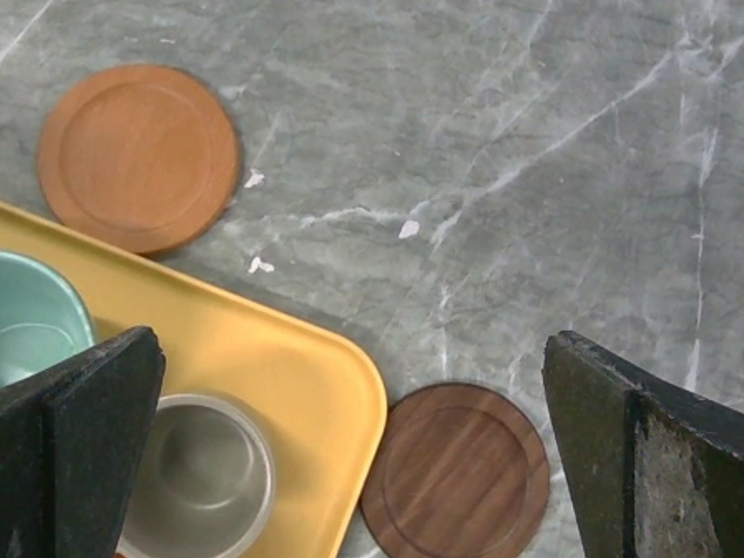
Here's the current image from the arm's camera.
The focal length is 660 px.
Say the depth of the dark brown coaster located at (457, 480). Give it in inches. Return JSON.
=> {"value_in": 11.9}
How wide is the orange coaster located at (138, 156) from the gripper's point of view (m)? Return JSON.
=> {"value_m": 0.091}
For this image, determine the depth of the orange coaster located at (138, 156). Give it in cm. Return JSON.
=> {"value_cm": 30.1}
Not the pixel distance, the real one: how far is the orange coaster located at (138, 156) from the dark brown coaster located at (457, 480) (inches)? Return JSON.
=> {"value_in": 8.3}
